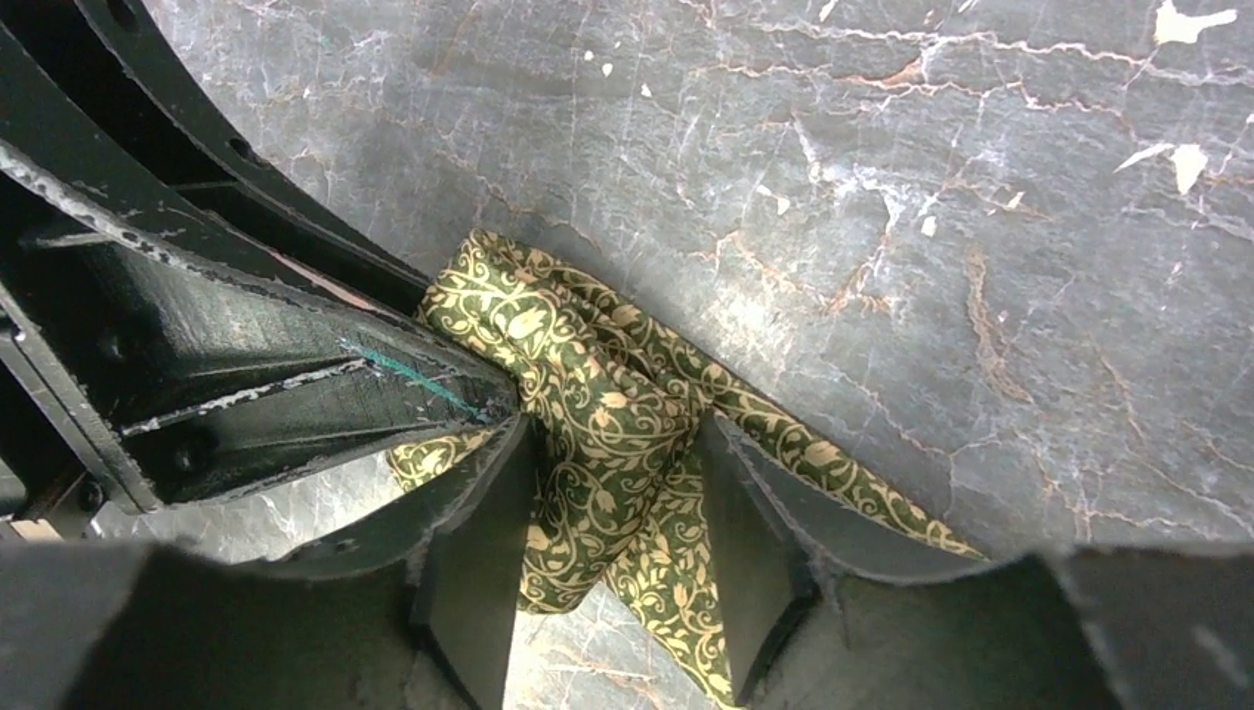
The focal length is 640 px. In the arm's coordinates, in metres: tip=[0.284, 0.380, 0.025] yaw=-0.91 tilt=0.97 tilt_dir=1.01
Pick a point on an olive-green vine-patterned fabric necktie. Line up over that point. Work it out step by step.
Olive-green vine-patterned fabric necktie: at (620, 385)
Where the gripper would land: (617, 428)
Gap right in the picture ~ 0.009 m
Gap up in the picture ~ 0.011 m
Picture right, in the arm's axes = (cos(yaw), sin(yaw)) = (cos(-0.91), sin(-0.91)) = (0.614, -0.790)
Picture up, in the arm's axes = (-sin(yaw), cos(yaw)) = (0.790, 0.614)
Move = gap right * picture right + gap up * picture up = 0.009 * (0.614, -0.790) + 0.011 * (0.790, 0.614) = (0.014, 0.000) m
Target = tip + move = (0.284, 0.380) + (0.014, 0.000) = (0.298, 0.380) m
Distance to move = sqrt(0.014**2 + 0.000**2) = 0.014 m
Lined up before the move (within 0.02 m)? 0.014 < 0.02, so yes
